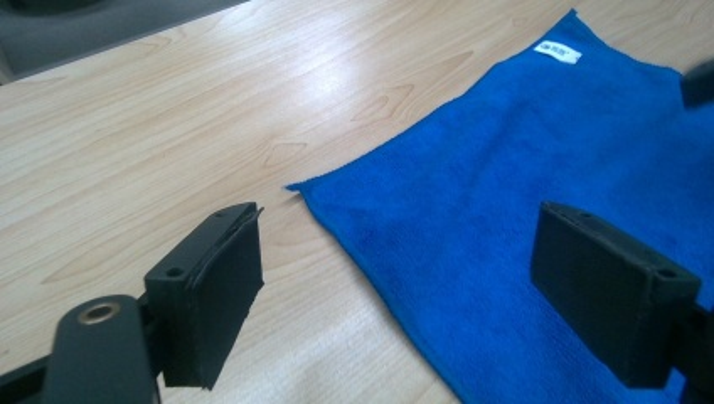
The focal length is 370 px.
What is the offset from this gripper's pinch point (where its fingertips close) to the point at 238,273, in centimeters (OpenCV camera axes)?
(-3.7, 0.9, -3.1)

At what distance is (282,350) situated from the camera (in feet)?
0.543

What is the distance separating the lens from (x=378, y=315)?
17.6 centimetres

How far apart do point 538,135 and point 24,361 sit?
30.4cm

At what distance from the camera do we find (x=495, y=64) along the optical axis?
0.290 metres

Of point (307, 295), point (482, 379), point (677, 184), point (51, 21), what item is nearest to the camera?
point (482, 379)

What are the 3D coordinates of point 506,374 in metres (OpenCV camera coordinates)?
(0.066, 0.077, 0.161)

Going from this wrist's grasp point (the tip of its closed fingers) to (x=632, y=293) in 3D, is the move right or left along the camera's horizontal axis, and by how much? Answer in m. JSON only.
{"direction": "right", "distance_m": 0.042}

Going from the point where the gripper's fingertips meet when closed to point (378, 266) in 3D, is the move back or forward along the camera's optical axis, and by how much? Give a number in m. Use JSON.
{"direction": "forward", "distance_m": 0.075}

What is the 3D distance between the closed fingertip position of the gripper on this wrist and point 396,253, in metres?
0.083

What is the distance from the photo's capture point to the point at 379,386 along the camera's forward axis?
0.519ft

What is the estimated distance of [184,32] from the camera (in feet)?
1.019

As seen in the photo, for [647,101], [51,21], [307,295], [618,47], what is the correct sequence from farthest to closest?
1. [51,21]
2. [618,47]
3. [647,101]
4. [307,295]

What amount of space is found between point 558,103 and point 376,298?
0.202m

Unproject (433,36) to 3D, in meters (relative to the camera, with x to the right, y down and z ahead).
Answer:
(0.066, -0.145, 0.318)

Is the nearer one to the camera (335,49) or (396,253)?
(396,253)

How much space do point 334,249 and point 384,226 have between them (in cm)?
3.1

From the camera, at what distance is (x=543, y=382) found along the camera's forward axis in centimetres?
15.9

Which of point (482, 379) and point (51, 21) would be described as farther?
point (51, 21)

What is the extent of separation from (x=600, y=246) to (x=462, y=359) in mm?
108

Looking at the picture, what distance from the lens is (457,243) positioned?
19.7 cm

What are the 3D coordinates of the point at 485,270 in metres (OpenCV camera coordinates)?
(0.066, 0.035, 0.189)

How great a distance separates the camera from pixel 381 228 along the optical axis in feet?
0.661

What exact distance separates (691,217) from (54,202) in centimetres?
36.9

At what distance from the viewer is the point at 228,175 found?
222mm

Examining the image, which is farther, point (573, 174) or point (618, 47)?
point (618, 47)

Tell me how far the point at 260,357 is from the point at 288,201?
0.282ft
